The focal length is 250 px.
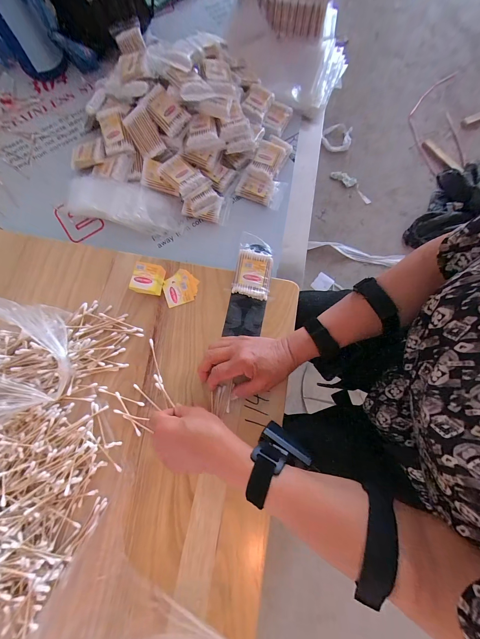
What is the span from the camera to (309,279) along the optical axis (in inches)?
38.83

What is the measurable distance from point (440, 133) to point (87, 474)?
1.72m

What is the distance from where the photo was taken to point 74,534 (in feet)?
1.07

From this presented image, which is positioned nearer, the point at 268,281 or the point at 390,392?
the point at 390,392

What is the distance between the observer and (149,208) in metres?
0.48

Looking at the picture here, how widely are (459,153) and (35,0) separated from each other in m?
1.49

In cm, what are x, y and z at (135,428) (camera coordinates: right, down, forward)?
(-15.0, 15.7, 36.1)

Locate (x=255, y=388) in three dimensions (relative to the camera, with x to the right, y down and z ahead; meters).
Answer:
(0.021, 0.095, 0.343)

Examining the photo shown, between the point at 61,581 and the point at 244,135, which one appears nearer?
the point at 61,581

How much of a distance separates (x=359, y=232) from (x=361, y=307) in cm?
87.2

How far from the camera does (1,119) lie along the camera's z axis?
53.7 cm

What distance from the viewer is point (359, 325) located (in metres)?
0.32

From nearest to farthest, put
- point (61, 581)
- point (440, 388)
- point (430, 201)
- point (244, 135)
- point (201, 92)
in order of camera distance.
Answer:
point (440, 388) < point (61, 581) < point (201, 92) < point (244, 135) < point (430, 201)

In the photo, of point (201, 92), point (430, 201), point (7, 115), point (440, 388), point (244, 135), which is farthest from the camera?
point (430, 201)

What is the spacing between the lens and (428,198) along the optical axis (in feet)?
3.53

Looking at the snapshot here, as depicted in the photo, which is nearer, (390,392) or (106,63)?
(390,392)

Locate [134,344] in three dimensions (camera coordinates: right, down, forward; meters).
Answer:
(-0.165, 0.038, 0.392)

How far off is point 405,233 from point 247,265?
933mm

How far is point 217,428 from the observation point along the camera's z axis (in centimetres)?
30.2

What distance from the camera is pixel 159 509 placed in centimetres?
34.2

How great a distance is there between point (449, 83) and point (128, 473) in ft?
6.37

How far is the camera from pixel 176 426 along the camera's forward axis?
0.30 m

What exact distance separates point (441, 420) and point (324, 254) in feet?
2.92
